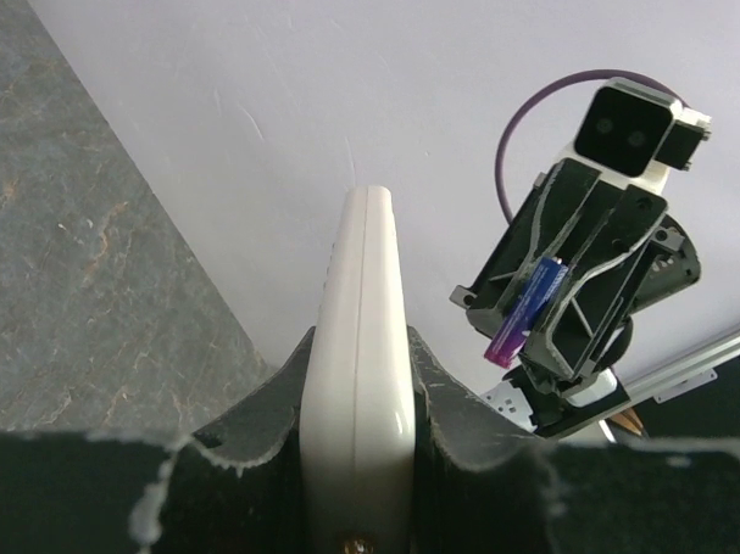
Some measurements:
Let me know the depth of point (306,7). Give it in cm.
74.4 cm or so.

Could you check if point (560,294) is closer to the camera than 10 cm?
no

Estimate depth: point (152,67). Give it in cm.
Approximately 77.3 cm.

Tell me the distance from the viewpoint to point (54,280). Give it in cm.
Maybe 48.2 cm.

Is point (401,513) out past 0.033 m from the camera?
yes

